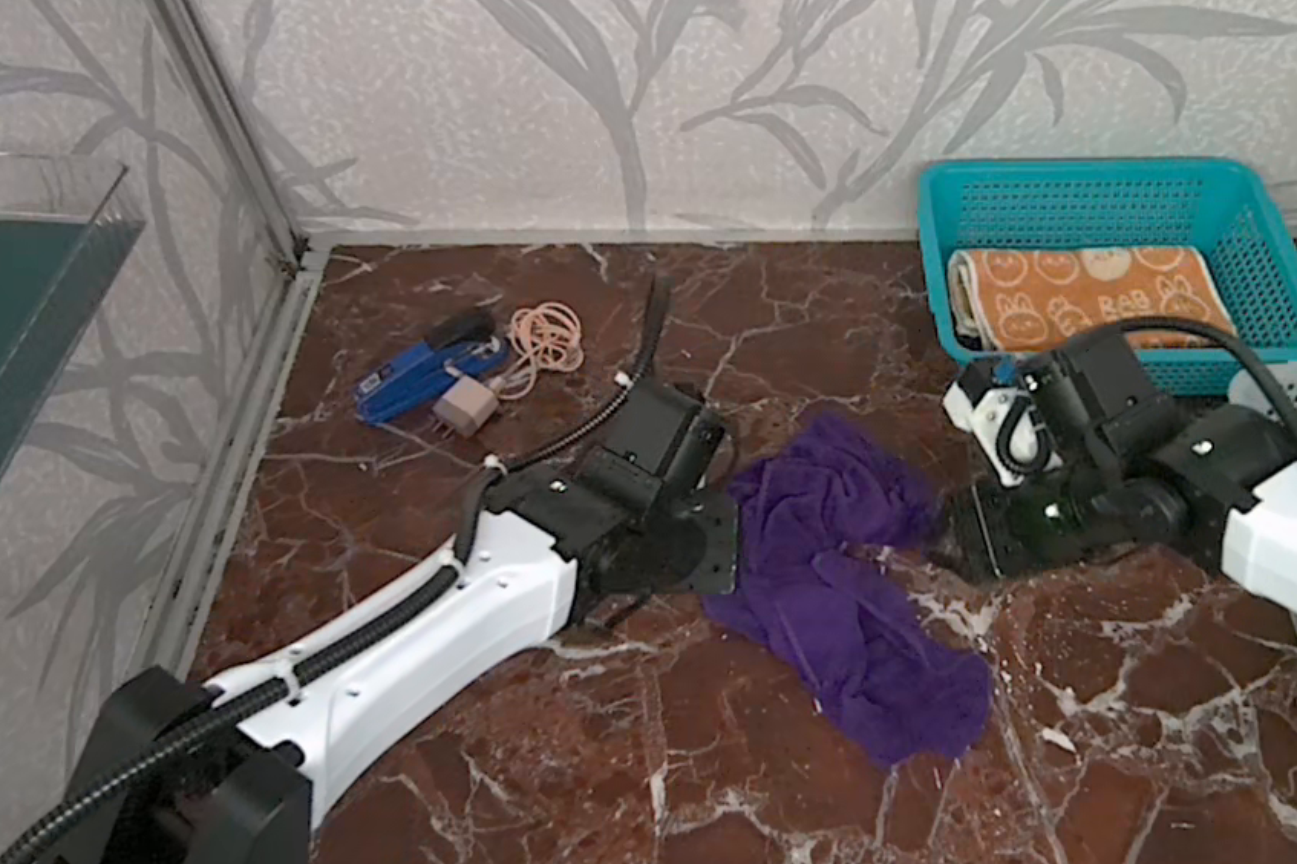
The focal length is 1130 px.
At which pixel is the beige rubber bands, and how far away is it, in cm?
(545, 336), 114.8 cm
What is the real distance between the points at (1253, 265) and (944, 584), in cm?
46.9
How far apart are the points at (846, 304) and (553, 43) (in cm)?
39.6
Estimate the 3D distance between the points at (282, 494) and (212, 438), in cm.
15.6
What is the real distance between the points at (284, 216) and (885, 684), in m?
0.831
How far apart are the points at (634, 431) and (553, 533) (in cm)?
10.3
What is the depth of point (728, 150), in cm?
120.6
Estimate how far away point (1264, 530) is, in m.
0.551
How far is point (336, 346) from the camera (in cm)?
115.9
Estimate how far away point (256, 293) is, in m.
1.245
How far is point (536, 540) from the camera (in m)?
0.588
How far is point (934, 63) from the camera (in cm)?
112.8
